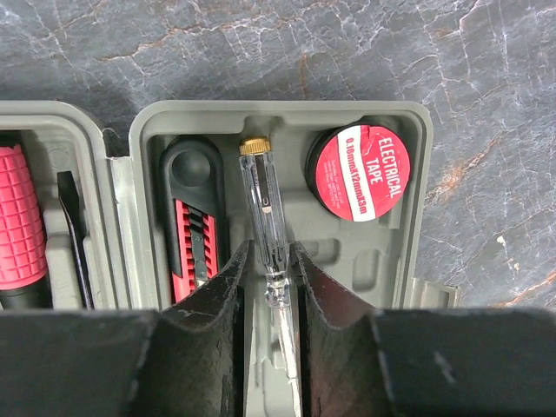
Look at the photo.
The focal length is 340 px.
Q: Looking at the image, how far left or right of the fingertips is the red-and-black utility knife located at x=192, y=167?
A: 1.2 inches to the left
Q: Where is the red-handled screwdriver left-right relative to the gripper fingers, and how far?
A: 3.7 inches to the left
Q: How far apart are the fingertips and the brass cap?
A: Approximately 1.8 inches
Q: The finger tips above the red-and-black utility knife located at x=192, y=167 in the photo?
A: No
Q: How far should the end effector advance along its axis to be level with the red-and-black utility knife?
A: Approximately 0.6 inches
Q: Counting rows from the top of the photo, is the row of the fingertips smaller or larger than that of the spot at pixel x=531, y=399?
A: Smaller
